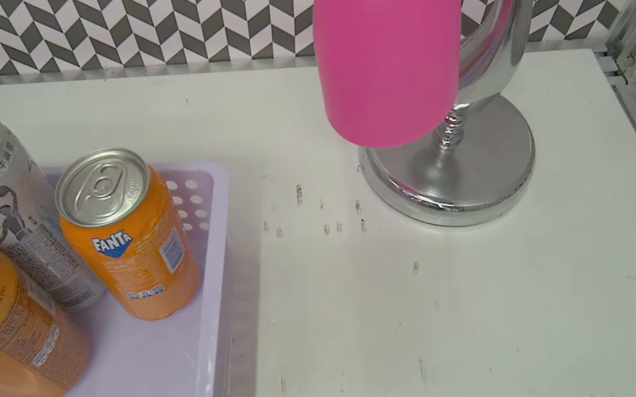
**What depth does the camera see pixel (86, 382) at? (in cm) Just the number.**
28.5

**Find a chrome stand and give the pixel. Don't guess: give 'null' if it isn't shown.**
(450, 177)

